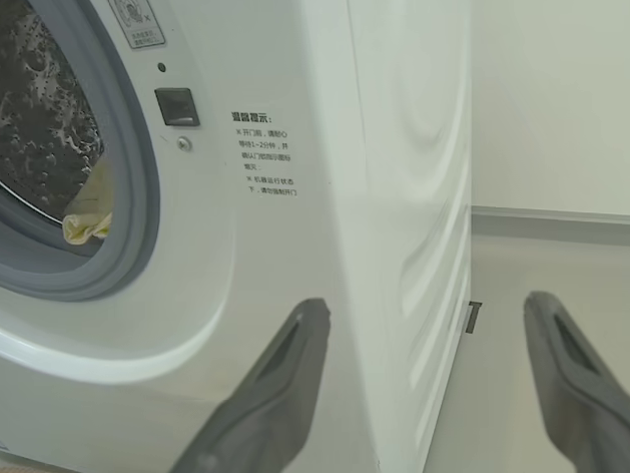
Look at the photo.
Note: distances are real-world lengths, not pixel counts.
distance from point (387, 331) to point (546, 211) is roughly 57.9 cm
Point (248, 143) has a depth from the camera of 28.0 cm.
Point (285, 37) and point (248, 143) sit about 6.2 cm from each other.
Measured from the camera, the closer of point (253, 252) and point (546, 211) is point (253, 252).
Point (133, 256) lies at roughly 40.3 cm from the camera.
Point (387, 331) has a depth from the camera of 38.2 cm.
From the viewpoint of this photo, point (292, 123) is 26.2 cm away.
Measured from the camera, point (285, 37) is 24.0 cm away.
